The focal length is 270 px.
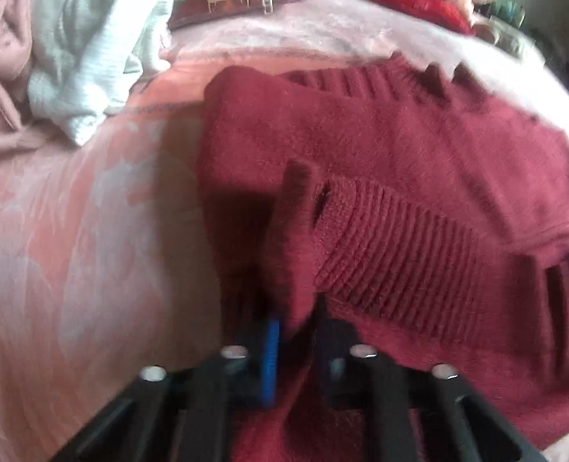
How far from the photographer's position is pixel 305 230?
11.2 cm

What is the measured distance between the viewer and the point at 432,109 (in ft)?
0.640

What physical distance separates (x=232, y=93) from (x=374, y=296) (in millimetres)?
160

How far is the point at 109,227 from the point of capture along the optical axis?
170 mm

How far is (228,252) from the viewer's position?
0.135 m

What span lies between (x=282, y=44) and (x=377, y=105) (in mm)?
174

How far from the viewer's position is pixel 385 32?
0.323 meters

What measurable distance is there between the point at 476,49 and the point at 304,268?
593mm

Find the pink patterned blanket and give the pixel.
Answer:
[58,249]

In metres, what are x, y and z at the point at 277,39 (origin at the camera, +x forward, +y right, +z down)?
(0.281, -0.012, -0.246)

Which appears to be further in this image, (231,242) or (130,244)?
(130,244)

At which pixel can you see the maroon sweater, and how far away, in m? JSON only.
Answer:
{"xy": [406, 162], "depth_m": 0.161}

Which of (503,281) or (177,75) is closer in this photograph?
(503,281)

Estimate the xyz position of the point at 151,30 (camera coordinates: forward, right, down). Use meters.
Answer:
(0.204, -0.148, -0.218)

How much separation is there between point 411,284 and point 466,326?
0.142 ft

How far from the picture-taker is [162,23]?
0.208 metres

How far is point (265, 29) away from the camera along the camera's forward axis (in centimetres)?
30.0

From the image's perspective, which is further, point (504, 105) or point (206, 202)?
point (504, 105)

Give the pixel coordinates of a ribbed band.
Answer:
(393, 240)

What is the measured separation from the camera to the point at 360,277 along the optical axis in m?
0.128
